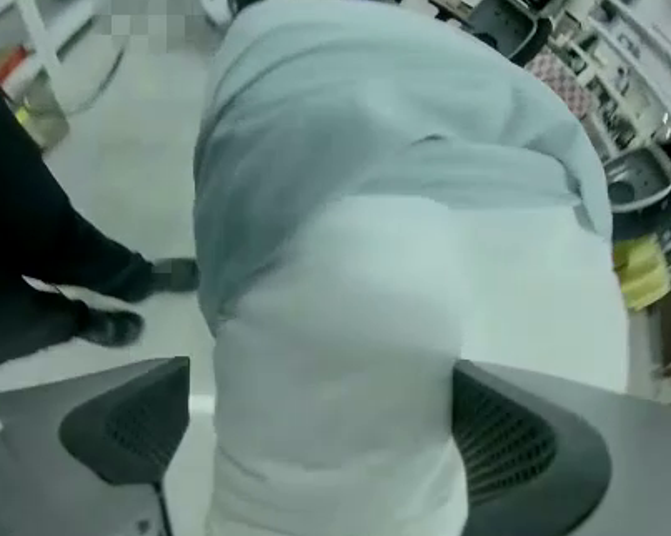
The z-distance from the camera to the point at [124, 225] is 0.71 m.
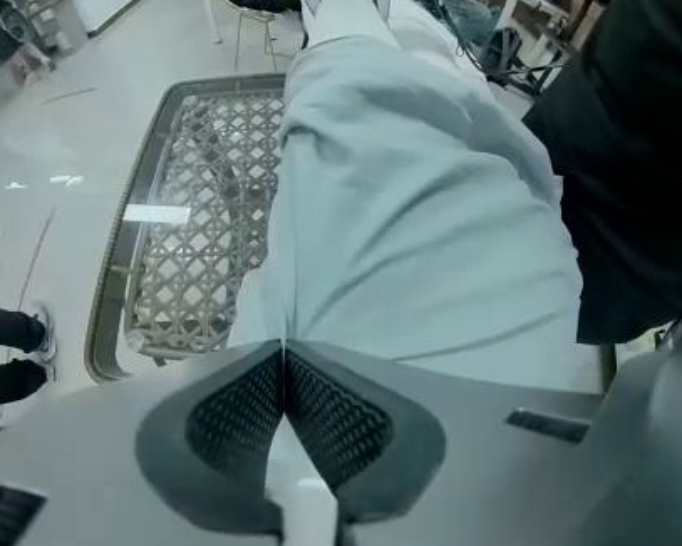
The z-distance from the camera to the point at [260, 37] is 1.47 m.
